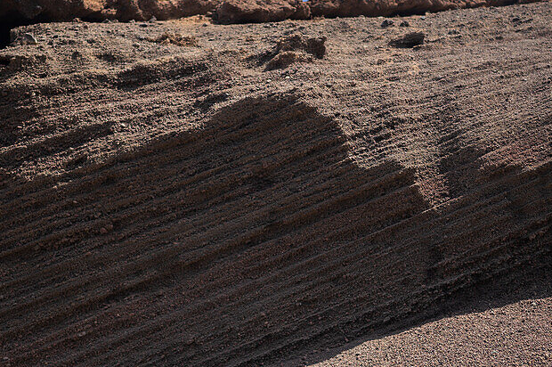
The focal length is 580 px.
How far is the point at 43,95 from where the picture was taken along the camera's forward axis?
325 inches

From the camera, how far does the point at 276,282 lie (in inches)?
295

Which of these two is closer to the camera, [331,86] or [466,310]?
[466,310]

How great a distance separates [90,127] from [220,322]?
3208 millimetres

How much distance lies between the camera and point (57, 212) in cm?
767

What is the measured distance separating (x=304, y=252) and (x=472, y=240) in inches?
86.4

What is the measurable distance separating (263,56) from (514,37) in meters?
5.17

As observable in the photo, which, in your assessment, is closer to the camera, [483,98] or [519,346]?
[519,346]

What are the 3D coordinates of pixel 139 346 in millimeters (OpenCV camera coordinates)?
(-1667, 1991, 7299)

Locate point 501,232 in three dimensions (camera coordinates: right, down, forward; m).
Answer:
(2.97, 0.65, 7.57)

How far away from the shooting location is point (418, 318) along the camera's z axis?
24.1 ft

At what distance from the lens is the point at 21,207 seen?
25.1ft

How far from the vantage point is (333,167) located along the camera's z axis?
7909 mm

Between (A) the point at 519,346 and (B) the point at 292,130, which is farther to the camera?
(B) the point at 292,130

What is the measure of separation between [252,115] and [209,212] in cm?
153

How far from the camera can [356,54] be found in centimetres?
1027

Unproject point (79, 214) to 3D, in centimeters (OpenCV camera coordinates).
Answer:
(-255, 39, 768)

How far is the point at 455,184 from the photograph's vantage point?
779cm

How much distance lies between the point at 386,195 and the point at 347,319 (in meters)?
1.69

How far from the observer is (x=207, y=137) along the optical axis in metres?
8.11

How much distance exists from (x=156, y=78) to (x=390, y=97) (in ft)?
11.7
